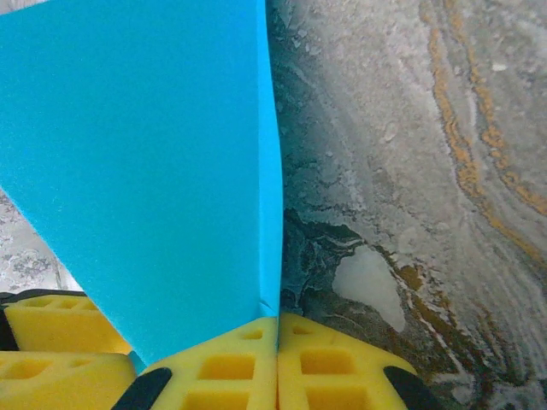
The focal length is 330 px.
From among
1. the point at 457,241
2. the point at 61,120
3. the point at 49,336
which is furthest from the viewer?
the point at 49,336

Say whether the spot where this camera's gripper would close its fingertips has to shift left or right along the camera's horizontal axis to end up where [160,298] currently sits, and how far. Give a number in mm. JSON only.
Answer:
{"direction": "left", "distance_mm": 36}

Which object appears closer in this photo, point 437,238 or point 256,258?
point 437,238

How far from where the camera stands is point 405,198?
0.072 metres

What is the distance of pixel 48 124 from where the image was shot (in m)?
0.086

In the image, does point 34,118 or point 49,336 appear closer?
point 34,118

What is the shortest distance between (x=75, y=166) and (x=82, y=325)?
3.25 inches

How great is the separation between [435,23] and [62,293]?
0.598ft

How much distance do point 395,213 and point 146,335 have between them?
0.270 ft

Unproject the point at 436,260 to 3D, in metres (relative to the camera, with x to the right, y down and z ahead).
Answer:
(0.034, 0.012, 0.069)

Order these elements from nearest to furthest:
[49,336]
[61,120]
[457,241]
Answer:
1. [457,241]
2. [61,120]
3. [49,336]

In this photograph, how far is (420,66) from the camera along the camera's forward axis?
6.5cm

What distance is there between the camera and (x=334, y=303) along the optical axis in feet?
0.306

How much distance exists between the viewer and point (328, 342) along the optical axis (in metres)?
0.074

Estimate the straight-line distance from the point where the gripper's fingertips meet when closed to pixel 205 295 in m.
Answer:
0.025

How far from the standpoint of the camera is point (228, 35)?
9.2 centimetres

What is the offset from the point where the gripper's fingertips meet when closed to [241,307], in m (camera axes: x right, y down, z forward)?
(-0.011, -0.003, 0.011)

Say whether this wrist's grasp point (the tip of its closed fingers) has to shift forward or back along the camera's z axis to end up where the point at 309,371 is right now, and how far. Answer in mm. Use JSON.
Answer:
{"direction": "back", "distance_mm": 21}

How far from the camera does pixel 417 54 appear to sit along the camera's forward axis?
0.212 ft

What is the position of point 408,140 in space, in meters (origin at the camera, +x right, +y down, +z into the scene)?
(0.028, -0.014, 0.069)

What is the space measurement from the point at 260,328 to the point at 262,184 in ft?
0.132

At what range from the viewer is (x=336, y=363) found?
7.2 cm

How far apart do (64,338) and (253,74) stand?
132 mm

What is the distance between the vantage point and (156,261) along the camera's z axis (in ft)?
0.321

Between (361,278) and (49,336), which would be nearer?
(361,278)

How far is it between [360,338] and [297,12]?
87 millimetres

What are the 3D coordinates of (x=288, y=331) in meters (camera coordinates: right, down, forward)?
(0.003, 0.030, 0.079)
